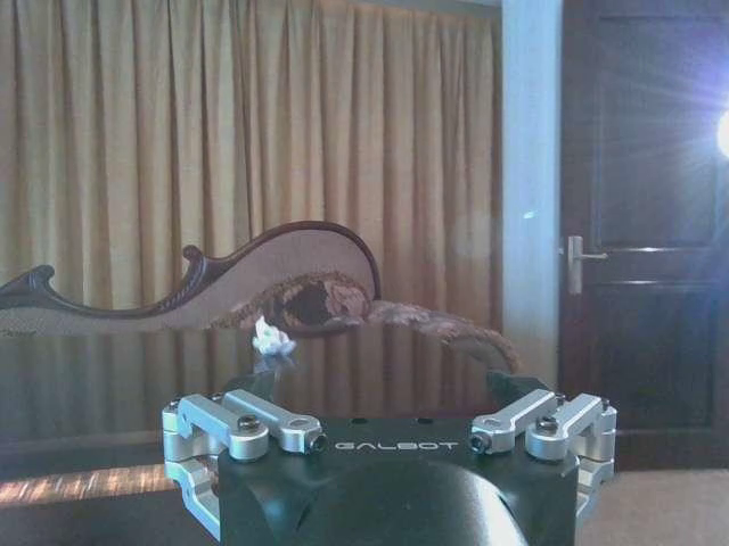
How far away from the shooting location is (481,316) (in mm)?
2731

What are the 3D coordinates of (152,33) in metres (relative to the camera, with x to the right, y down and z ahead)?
(-1.058, -1.238, 2.255)

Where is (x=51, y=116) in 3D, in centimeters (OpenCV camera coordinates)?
(-150.5, -77.9, 216.1)

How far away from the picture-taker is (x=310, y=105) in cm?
247.9

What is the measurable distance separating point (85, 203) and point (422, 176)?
180.6cm

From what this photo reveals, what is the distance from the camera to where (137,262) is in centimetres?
226.9

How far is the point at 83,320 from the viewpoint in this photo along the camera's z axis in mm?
1733

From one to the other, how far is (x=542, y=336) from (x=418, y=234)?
95.8 centimetres

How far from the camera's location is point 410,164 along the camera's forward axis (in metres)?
2.630

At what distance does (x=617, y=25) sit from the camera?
1.776 metres

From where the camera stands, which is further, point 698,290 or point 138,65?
point 138,65

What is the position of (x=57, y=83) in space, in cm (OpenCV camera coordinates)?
(-147.7, -94.1, 216.1)

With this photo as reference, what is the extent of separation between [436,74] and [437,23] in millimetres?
314

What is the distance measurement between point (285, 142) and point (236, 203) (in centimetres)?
44.7

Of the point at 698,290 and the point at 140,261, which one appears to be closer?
the point at 698,290

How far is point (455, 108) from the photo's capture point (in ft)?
8.827

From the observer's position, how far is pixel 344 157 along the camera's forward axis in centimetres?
254.2

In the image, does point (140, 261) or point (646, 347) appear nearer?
point (646, 347)

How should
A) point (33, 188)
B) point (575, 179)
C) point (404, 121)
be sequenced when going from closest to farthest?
1. point (575, 179)
2. point (33, 188)
3. point (404, 121)

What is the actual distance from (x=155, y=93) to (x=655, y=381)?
2.706 meters

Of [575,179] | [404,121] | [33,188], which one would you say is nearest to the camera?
[575,179]

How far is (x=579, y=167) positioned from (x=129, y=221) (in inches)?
83.34

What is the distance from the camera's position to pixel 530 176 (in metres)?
2.084
